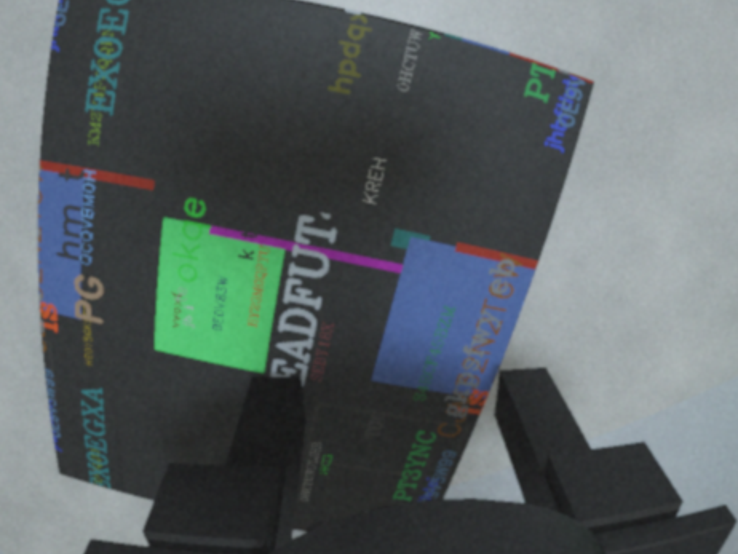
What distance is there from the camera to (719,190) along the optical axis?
0.520ft

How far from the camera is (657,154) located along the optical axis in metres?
0.15

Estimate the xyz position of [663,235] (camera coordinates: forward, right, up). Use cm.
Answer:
(16.4, 10.4, 1.5)

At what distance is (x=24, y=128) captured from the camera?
142mm

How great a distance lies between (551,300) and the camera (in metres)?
0.17

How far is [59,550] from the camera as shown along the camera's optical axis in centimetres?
22.0

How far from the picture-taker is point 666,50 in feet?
0.46

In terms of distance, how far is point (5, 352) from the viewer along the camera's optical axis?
0.17 meters

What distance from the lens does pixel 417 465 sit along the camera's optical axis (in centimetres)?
15.8

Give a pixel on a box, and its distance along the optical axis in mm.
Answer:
(285, 232), 128 mm
